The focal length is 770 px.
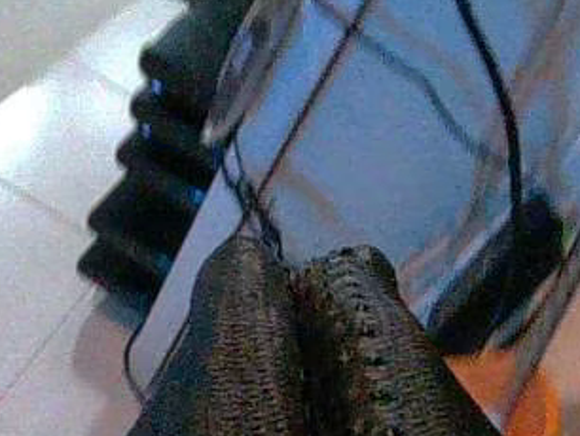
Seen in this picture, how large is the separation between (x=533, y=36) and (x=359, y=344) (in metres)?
0.42

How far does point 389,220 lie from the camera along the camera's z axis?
1.929 feet

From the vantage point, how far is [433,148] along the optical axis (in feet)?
1.73

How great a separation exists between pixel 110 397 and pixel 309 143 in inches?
18.26

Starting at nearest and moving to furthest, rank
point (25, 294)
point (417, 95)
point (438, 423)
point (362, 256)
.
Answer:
point (438, 423) → point (362, 256) → point (417, 95) → point (25, 294)

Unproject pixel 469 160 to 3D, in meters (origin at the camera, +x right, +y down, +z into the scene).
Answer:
(0.121, -0.040, 0.520)

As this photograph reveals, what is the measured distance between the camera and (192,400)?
2.59 inches

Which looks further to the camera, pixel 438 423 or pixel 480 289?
pixel 480 289

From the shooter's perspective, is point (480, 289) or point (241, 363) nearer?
point (241, 363)

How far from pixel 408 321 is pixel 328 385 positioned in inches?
0.44

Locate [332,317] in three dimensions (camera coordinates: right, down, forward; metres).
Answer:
(0.004, 0.010, 0.076)

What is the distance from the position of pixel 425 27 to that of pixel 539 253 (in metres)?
0.16

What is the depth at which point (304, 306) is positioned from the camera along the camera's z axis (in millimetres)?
83

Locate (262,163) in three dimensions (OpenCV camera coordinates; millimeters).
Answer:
(-23, -44, 605)

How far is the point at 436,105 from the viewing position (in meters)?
0.50

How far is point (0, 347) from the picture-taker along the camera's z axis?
861 millimetres

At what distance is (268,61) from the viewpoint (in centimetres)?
53.0

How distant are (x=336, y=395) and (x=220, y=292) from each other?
0.02m

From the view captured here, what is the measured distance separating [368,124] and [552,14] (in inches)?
5.54

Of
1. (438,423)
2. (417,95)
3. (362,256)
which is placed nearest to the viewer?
(438,423)

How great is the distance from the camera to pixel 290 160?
23.19 inches

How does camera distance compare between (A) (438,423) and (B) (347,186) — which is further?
(B) (347,186)

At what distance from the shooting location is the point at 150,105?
723mm
